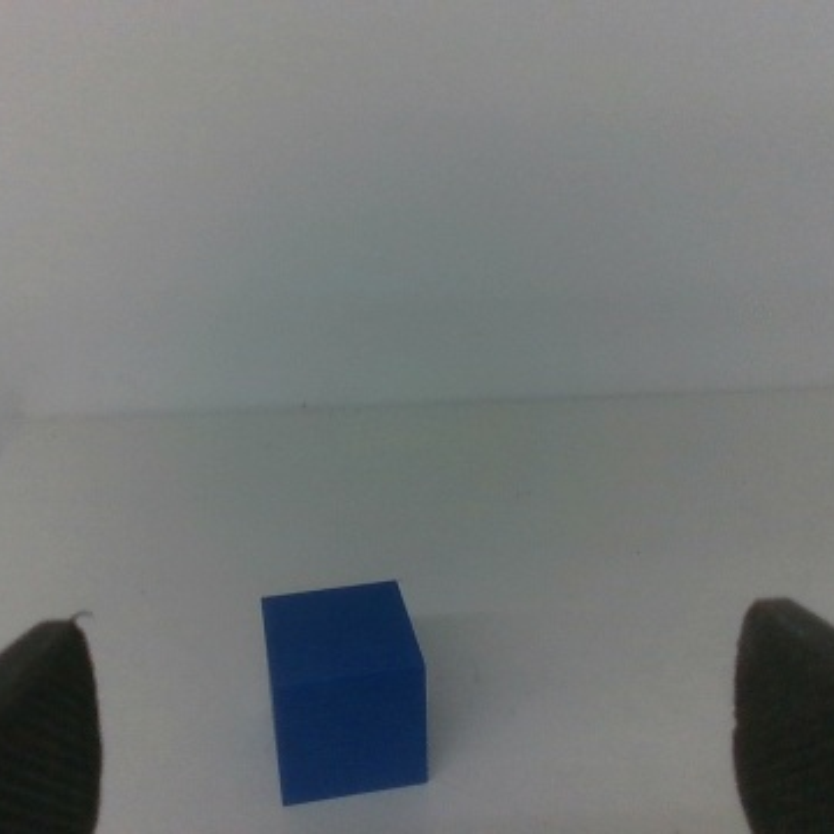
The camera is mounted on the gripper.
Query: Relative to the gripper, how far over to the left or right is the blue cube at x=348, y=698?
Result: Left: 1.4 cm.
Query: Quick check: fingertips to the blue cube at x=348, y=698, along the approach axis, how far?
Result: 17.6 cm.
